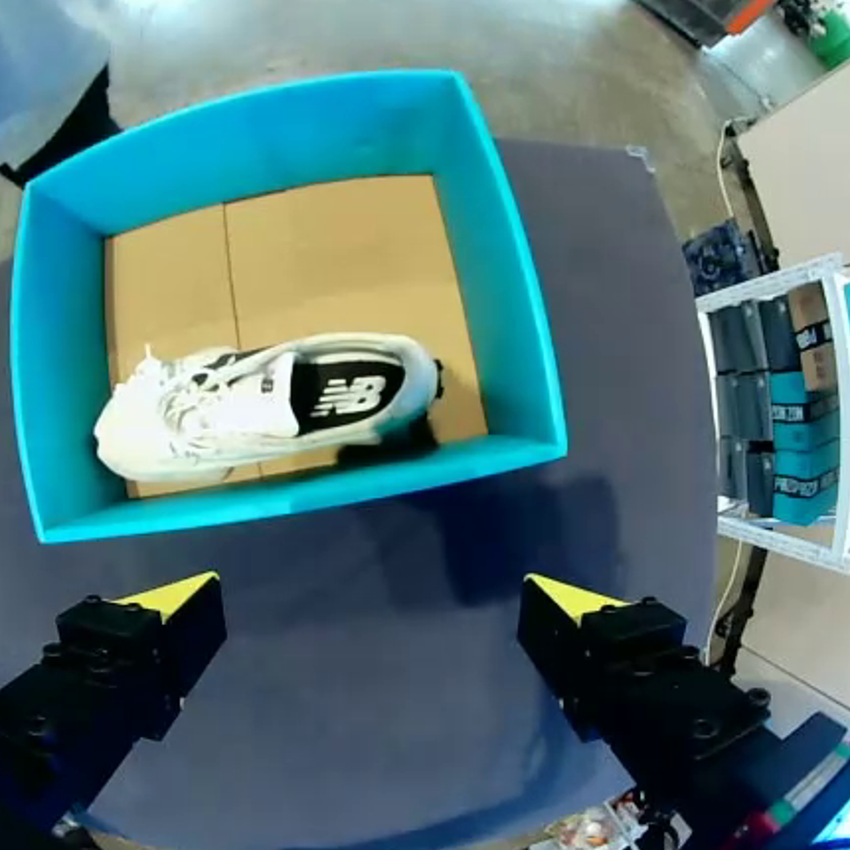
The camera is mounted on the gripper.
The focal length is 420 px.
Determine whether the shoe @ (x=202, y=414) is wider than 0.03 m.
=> Yes.
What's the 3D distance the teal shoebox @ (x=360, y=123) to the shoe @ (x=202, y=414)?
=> 0.266 m.
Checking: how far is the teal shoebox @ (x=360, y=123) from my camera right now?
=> 0.276 m.
